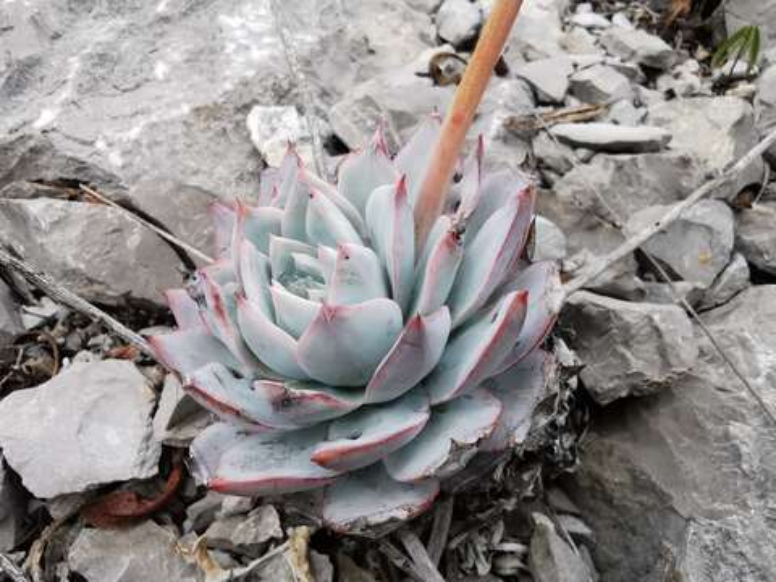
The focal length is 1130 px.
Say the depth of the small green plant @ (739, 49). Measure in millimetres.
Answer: 528 millimetres, roughly.
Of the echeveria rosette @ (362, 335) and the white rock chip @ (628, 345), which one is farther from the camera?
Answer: The white rock chip.
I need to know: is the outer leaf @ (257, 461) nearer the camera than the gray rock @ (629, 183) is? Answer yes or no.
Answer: yes
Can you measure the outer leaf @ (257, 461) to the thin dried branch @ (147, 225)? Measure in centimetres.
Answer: I get 14.3 centimetres.
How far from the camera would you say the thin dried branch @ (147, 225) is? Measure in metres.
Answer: Its depth is about 0.436 metres.
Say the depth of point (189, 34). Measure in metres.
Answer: 0.532 metres.
